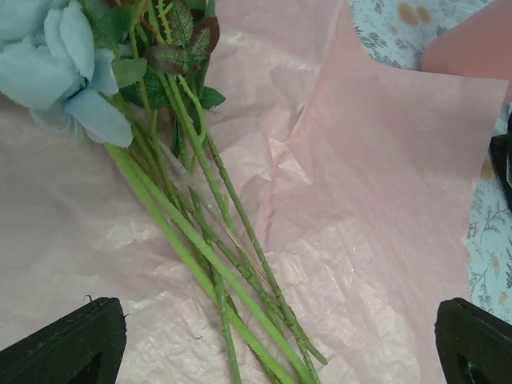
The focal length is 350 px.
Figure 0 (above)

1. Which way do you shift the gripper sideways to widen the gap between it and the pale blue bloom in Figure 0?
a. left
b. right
b
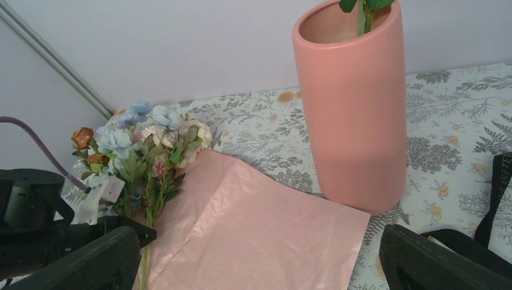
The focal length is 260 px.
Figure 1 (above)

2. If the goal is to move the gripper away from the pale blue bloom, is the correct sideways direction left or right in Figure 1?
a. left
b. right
b
